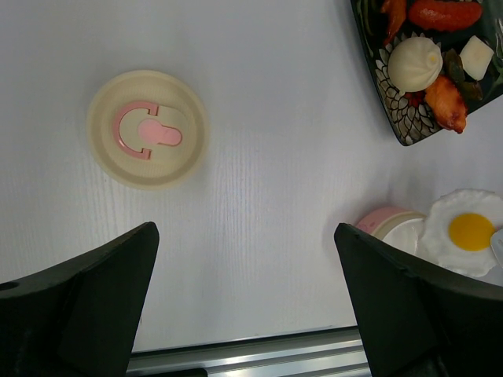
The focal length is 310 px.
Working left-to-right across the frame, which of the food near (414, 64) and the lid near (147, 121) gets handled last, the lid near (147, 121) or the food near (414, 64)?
The food.

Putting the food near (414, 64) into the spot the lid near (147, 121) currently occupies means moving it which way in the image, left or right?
Left.

